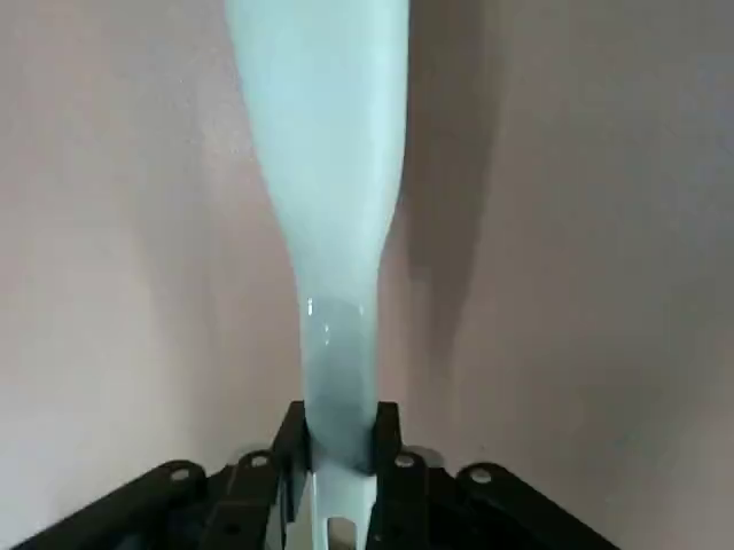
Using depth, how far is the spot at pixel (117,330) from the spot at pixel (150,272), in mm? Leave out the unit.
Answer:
55
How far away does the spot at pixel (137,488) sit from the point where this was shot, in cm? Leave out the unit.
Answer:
10
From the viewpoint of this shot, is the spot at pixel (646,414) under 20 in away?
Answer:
Yes.
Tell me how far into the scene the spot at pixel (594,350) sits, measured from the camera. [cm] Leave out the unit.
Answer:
24
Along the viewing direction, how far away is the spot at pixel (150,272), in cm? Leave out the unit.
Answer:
25
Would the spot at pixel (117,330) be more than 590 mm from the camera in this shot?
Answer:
No.
